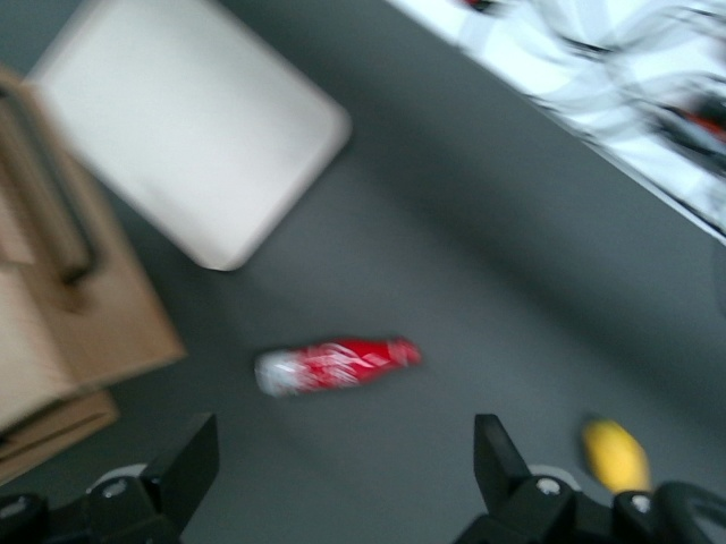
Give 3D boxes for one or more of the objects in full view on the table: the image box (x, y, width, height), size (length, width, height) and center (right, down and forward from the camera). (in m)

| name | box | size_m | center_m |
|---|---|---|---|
| red bottle | [255, 338, 166, 59] | [0.215, 0.055, 0.050] | [-0.039, 0.115, 0.554] |

